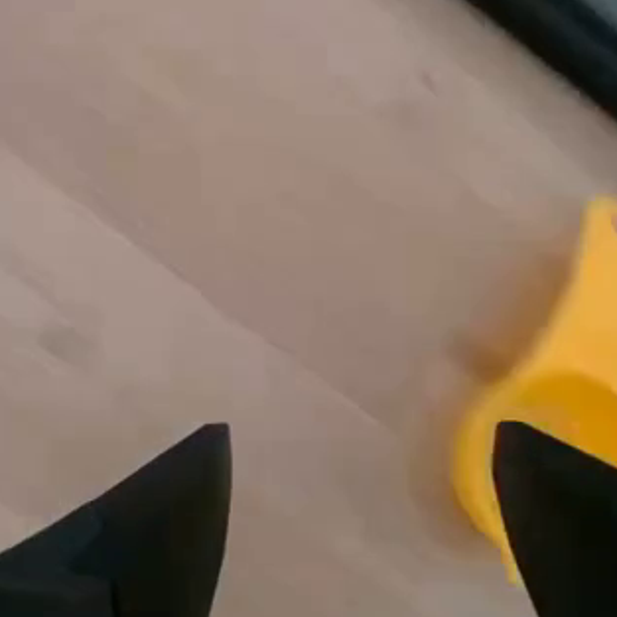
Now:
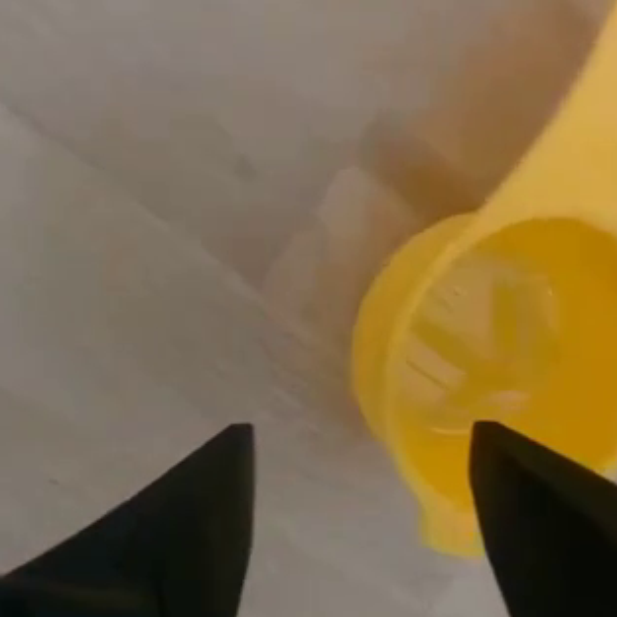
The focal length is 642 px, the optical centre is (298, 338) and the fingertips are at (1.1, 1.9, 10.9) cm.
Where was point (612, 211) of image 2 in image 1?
[598, 369]
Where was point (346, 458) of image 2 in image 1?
[459, 548]
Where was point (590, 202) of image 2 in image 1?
[583, 364]
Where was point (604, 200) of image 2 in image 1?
[587, 359]
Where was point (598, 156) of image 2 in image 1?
[577, 336]
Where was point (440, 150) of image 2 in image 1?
[491, 345]
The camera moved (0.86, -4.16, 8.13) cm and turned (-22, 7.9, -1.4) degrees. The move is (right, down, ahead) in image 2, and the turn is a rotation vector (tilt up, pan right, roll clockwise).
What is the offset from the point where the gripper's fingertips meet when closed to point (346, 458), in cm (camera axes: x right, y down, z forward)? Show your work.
Same point in image 1: (459, 548)
Lens distortion: small
Corrected for the turn = (459, 548) rotated by (22, -7.9, 1.4) degrees = (359, 295)
Parallax in y = 295 - 458 = -163 px
Pixels from centre = 295 - 338 = -43 px
Depth = (focal length · move down - pixels from centre · move ahead) / parallax = (642 · (-4.16) - (-43) · 8.13) / (-163) = (-2670.72 - (-349.59)) / (-163) = -2321.13 / (-163) = 14.2 cm
Right of the camera = (x - centre x) · depth / focal length = (346 - 298) · 14.2 / 642 = 1.1 cm
Down from the camera = (y - centre y) · depth / focal length = (458 - 338) · 14.2 / 642 = 2.7 cm
Offset = (right, down, depth) - fingertips = (1.1, 2.7, 14.2) - (1.1, 1.9, 10.9) = (0.0, 0.8, 3.3) cm
Would the fingertips close on that exact spot? no
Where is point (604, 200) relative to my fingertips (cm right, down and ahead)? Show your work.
Same point in image 1: (587, 359)
Lens distortion: small
Corrected for the turn = (587, 359) rotated by (22, -7.9, 1.4) degrees = (502, 114)
Parallax in x = 502 - 604 = -102 px
Pixels from centre = 502 - 298 = 204 px
Depth = (focal length · move right - pixels from centre · move ahead) / parallax = (642 · 0.86 - 204 · 8.13) / (-102) = (552.12 - 1658.52) / (-102) = -1106.4 / (-102) = 10.8 cm
Right of the camera = (x - centre x) · depth / focal length = (604 - 298) · 10.8 / 642 = 5.1 cm
Down from the camera = (y - centre y) · depth / focal length = (200 - 338) · 10.8 / 642 = -2.3 cm
Offset = (right, down, depth) - fingertips = (5.1, -2.3, 10.8) - (1.1, 1.9, 10.9) = (4.0, -4.2, -0.1) cm
Would the fingertips close on that exact spot? no
